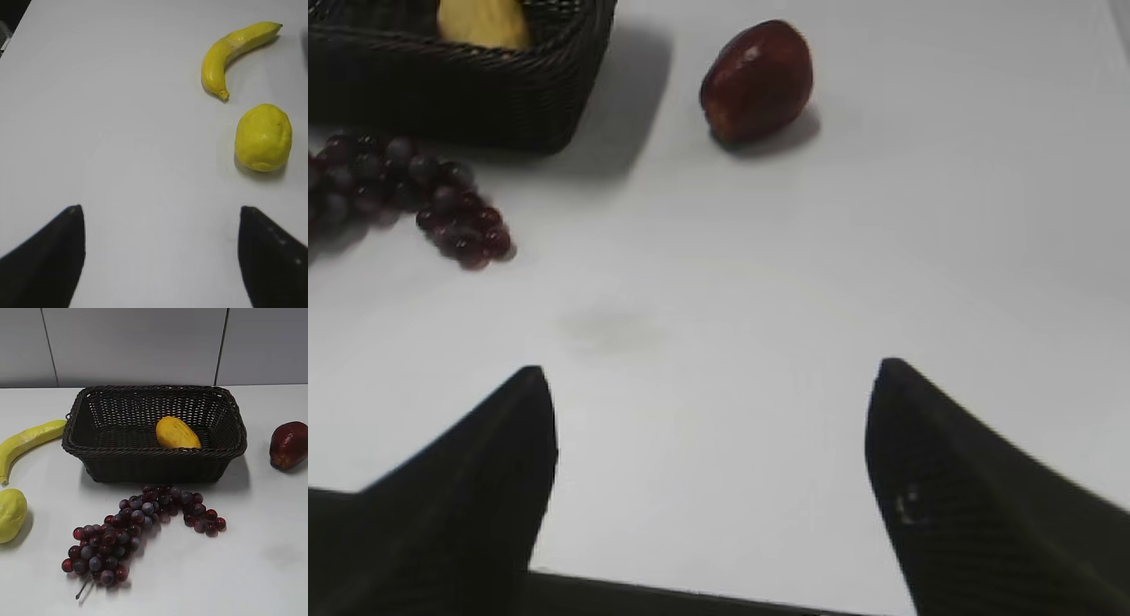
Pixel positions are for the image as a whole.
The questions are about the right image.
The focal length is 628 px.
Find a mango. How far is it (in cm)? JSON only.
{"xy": [482, 20], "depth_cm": 44.1}
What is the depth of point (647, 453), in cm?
33.9
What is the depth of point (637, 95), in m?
0.496
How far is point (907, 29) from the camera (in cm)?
54.5
